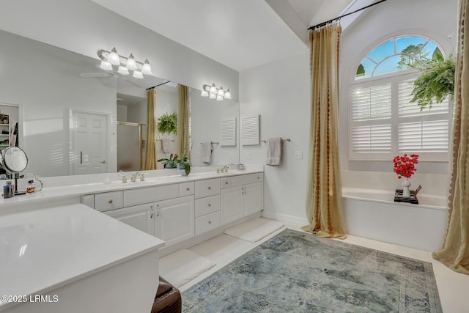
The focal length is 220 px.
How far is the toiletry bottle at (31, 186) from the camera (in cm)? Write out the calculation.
Edges: (30, 179), (30, 193)
Actual size ≈ 10.2 cm
Apparent size = 193 − 179 = 14 px
Distance = focal length × actual size ÷ apparent size = 220 × 10.2 ÷ 14 = 160.3 cm
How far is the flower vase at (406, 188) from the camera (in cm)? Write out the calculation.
Edges: (406, 177), (406, 197)
Actual size ≈ 24.6 cm
Apparent size = 197 − 177 = 20 px
Distance = focal length × actual size ÷ apparent size = 220 × 24.6 ÷ 20 = 270.6 cm
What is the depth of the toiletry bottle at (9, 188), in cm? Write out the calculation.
Edges: (8, 180), (8, 198)
Actual size ≈ 11.9 cm
Apparent size = 198 − 180 = 18 px
Distance = focal length × actual size ÷ apparent size = 220 × 11.9 ÷ 18 = 145.4 cm
